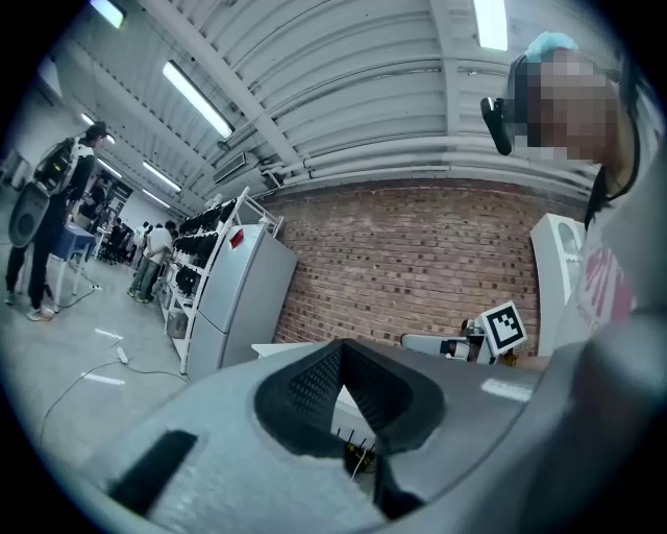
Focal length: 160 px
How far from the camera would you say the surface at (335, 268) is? 145.4 centimetres.
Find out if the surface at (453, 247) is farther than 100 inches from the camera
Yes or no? No
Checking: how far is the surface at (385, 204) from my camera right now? The surface at (385, 204) sits about 149.9 centimetres away.
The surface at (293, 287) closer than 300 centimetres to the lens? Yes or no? Yes
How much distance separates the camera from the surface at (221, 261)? 120.0 centimetres from the camera.
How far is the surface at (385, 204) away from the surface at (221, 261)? Best guess: 163.2 centimetres.
